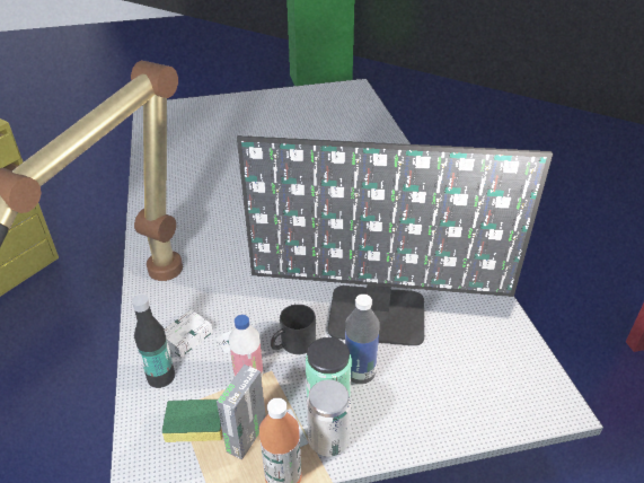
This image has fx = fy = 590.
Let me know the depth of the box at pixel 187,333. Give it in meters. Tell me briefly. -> Roughly 1.32 m.
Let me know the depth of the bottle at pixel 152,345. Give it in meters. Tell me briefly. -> Roughly 1.16 m.
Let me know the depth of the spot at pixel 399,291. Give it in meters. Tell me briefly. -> Roughly 1.45 m.
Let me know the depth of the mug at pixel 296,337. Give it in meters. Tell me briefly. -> Roughly 1.28 m.
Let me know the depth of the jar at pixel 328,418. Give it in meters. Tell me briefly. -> Roughly 1.04 m.
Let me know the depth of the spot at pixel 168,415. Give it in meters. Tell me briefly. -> Roughly 1.15 m.
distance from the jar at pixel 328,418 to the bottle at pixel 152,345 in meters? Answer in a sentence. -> They're about 0.38 m apart.
